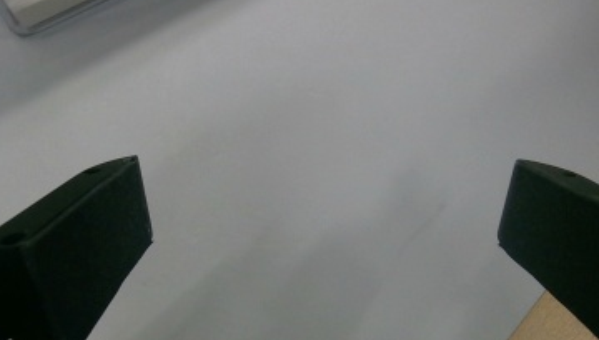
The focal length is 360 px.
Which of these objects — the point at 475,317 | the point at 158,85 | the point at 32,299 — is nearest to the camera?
the point at 32,299

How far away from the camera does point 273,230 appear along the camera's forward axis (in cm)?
13.7

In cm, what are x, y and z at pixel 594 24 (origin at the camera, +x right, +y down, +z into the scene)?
(16.1, -8.0, 19.8)

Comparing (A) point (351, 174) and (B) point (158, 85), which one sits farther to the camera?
(B) point (158, 85)

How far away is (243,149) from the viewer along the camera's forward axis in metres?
0.156

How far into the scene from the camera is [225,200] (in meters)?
0.143

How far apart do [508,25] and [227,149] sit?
0.543 feet

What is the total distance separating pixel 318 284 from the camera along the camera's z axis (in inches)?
5.00

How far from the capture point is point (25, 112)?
6.51 inches

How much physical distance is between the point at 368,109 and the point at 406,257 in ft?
0.230

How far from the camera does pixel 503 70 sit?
181 mm

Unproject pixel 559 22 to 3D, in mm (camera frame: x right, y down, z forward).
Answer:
(143, -81, 198)

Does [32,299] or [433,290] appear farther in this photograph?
[433,290]

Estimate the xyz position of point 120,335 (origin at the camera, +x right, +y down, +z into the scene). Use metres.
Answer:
(-0.060, 0.055, 0.118)

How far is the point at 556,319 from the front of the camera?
0.397ft

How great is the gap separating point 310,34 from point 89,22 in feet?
0.394

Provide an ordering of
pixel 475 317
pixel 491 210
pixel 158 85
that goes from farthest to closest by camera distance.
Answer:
pixel 158 85, pixel 491 210, pixel 475 317

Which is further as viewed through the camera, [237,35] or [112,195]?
[237,35]

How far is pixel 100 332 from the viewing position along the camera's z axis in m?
0.119

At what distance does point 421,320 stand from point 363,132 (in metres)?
0.080

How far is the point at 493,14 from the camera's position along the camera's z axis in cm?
20.1

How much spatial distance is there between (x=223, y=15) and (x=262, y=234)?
12.8 cm

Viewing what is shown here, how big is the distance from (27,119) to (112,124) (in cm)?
4.0
